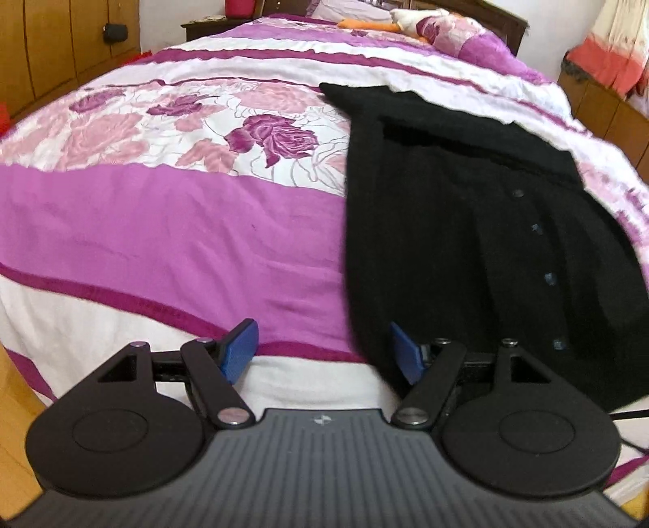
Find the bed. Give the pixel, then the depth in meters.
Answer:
(170,235), 0.193 meters

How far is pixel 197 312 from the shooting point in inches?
6.45

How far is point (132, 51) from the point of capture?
1.713 m

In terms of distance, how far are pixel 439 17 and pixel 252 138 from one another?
1.369 m

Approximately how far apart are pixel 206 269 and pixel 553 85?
51.34 inches

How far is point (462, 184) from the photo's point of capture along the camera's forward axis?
264mm

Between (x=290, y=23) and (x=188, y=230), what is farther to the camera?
(x=290, y=23)

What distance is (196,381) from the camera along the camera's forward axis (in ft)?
0.236

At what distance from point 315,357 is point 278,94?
0.361m

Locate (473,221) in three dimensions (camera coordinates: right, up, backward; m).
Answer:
(0.122, 0.027, -0.227)

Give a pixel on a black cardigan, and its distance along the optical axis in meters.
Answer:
(466, 227), 0.222 meters

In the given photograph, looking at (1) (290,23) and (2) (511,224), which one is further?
(1) (290,23)

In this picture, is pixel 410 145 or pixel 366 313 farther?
pixel 410 145

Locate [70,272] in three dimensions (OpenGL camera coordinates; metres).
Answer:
(-0.192, -0.013, -0.169)

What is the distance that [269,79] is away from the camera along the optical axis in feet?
1.423

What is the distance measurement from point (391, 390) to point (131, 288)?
0.170 m

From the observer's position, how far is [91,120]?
30.3cm

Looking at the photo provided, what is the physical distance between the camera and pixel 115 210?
0.203m

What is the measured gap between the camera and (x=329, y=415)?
0.200ft
